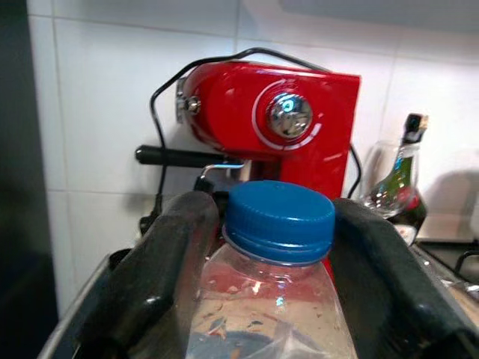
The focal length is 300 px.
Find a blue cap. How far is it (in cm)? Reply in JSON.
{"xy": [280, 222], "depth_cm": 7.7}
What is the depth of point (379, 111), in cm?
56.7
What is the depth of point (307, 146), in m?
0.34
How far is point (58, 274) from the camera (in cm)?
59.4
